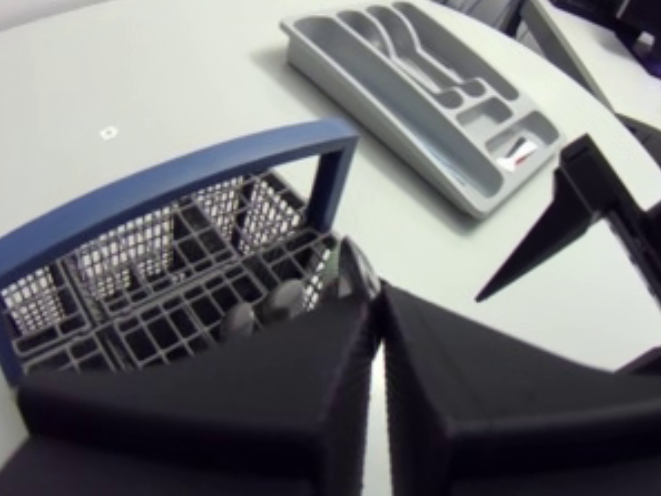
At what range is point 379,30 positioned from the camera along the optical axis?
0.68m

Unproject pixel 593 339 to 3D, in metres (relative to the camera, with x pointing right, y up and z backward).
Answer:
(0.286, -0.110, -0.500)

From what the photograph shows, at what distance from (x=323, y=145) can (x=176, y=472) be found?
8.68 inches

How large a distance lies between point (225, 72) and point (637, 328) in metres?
0.61

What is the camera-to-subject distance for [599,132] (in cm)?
80.0

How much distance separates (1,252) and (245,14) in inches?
25.37

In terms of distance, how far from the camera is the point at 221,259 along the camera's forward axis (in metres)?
0.30

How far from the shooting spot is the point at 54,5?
0.58 m

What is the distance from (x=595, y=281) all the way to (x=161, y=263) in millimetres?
502

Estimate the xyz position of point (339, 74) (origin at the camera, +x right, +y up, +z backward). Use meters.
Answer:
(0.009, 0.206, -0.577)

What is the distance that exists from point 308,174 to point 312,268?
23.3 cm

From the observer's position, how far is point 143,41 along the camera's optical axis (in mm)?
596

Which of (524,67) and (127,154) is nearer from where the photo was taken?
(127,154)

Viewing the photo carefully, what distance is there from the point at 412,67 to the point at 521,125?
0.19 metres

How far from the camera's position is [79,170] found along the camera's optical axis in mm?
451

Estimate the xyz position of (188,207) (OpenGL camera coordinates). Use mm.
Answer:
(-92, 24, -315)

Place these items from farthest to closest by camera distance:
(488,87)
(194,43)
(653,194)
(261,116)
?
(653,194), (488,87), (194,43), (261,116)

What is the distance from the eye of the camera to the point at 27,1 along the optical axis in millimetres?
543

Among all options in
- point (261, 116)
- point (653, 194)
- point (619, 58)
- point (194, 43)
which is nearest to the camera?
point (261, 116)

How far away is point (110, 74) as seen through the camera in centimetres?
54.1

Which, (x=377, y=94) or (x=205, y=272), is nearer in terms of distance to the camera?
(x=205, y=272)

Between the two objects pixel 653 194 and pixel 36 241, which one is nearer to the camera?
pixel 36 241

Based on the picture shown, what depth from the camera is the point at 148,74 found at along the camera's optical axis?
0.56 meters
